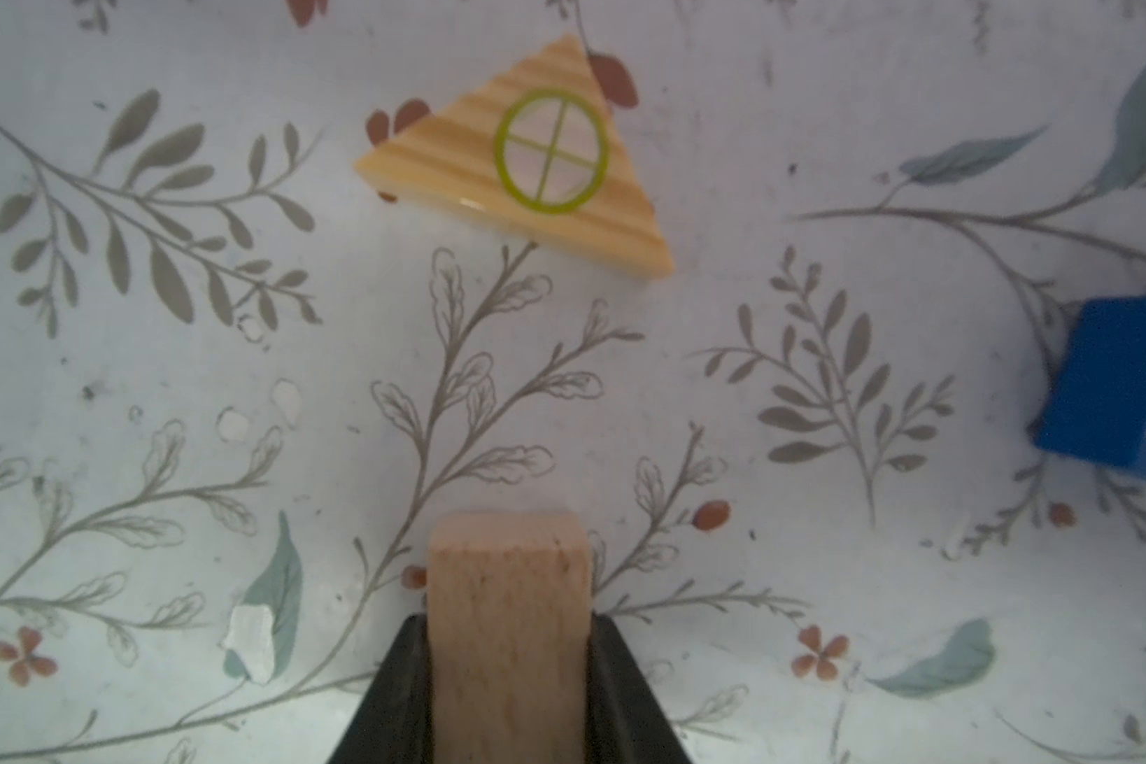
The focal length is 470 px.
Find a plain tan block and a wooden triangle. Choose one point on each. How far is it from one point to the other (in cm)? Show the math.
Plain tan block: pixel (508, 564), depth ≈ 8.2 cm
Wooden triangle: pixel (522, 161), depth ≈ 7.5 cm
Difference across the image ≈ 6.3 cm
Depth difference = 8.2 - 7.5 = 0.7 cm
Straight-line distance = sqrt(difference across the image^2 + depth difference^2) = sqrt(6.3^2 + 0.7^2) = 6.3 cm
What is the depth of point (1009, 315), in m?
0.09
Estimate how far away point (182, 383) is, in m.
0.09
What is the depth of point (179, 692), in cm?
9.9
